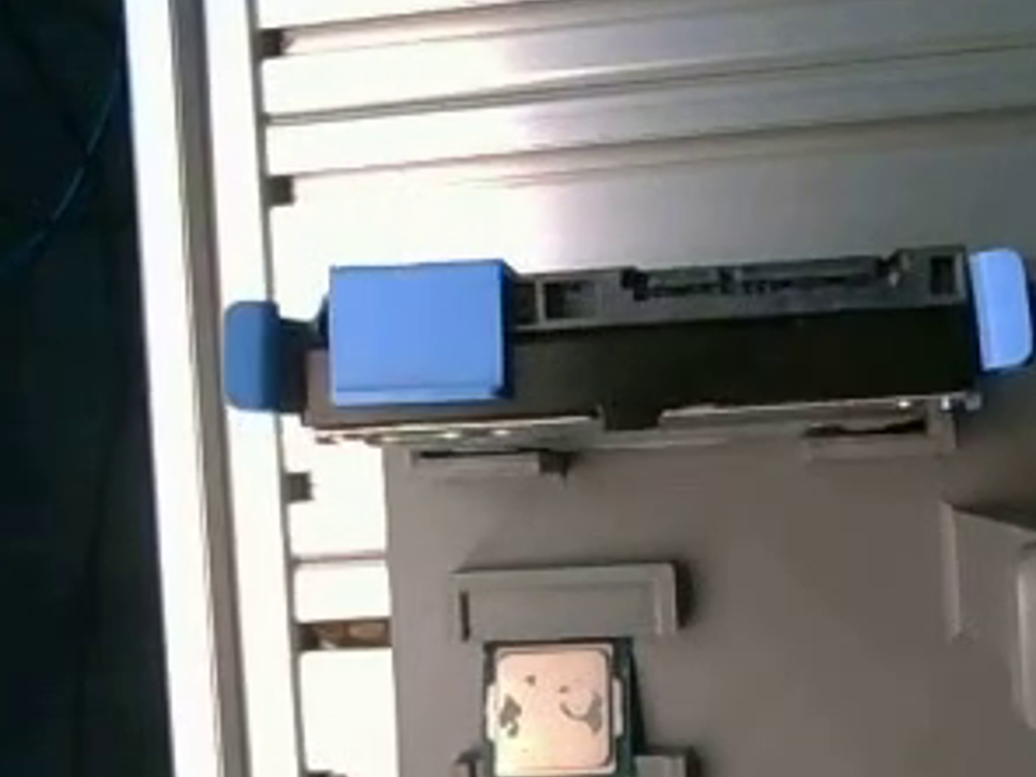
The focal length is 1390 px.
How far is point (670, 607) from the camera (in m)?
0.340
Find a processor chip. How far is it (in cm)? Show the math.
Position in the image: (551, 691)
Edges: (484, 712), (624, 712)
Size in the image = 624 - 484 = 140 px
True size: about 3.5 cm
Distance from the camera = focal length * true size / size in the image = 1390 * 3.5 / 140 = 34.8 cm
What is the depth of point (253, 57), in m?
0.373
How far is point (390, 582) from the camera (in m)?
0.360
